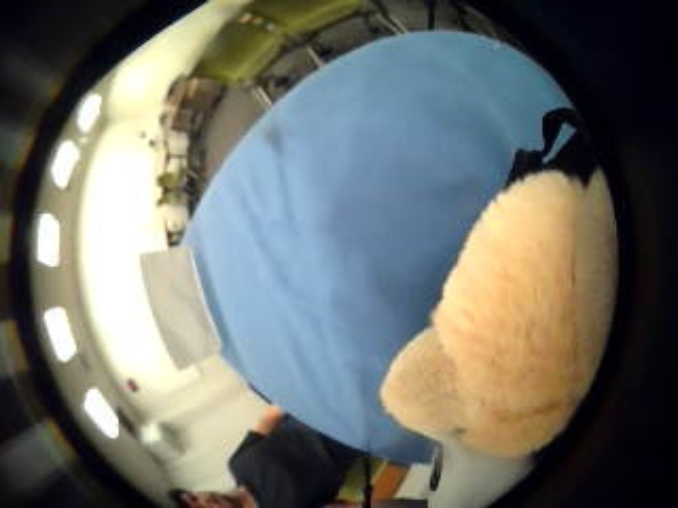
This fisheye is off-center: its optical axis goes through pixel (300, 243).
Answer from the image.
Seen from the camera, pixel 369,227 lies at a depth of 9.4 cm.
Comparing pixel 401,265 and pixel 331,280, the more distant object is pixel 331,280.
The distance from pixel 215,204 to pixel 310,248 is 20.5 cm.
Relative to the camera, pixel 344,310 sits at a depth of 11.5 cm.
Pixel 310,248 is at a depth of 12.7 cm.
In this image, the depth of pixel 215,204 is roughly 24.9 cm.
